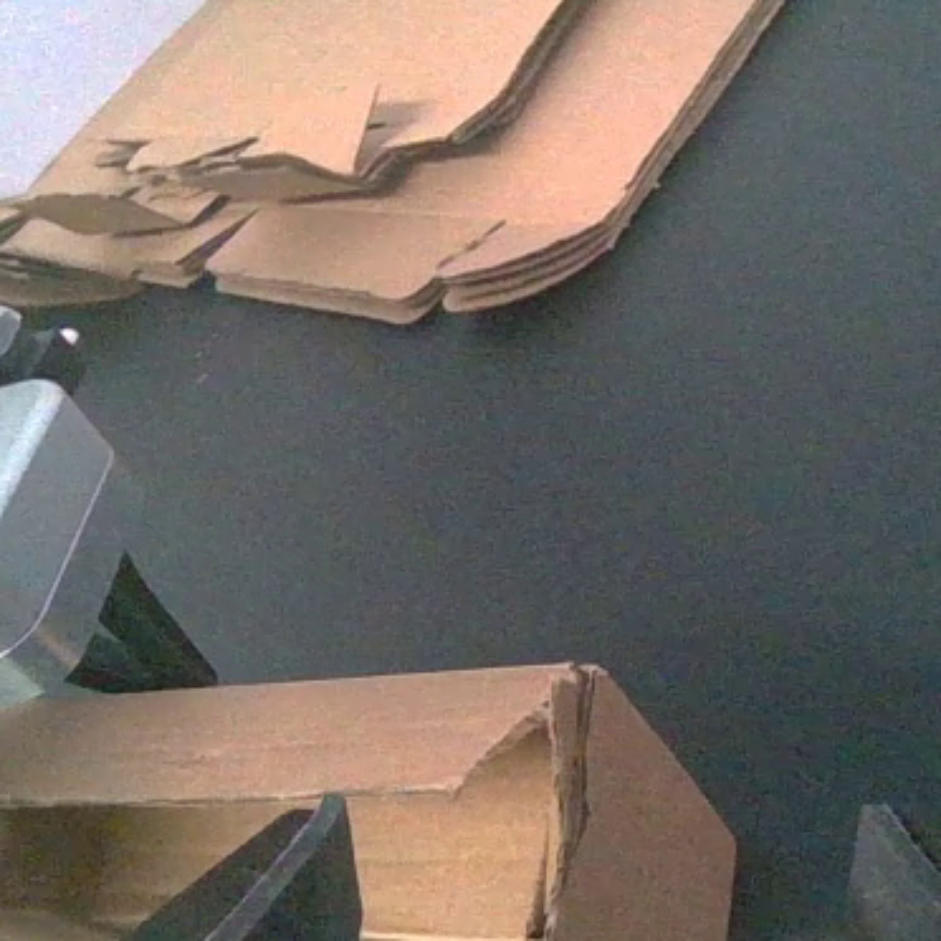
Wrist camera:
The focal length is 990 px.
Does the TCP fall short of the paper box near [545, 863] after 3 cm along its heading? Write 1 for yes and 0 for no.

1

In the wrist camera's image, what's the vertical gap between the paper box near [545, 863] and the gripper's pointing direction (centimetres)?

Shift 5.2 cm down to line up.

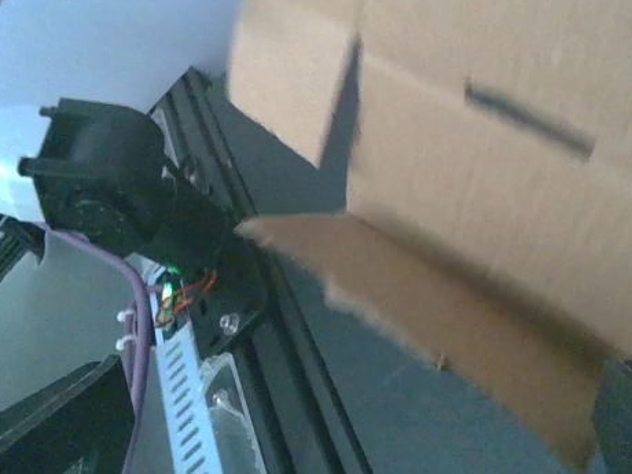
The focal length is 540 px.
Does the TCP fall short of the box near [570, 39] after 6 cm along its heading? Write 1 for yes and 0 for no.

0

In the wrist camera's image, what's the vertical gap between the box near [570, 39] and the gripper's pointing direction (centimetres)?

Shift 5.6 cm up to line up.

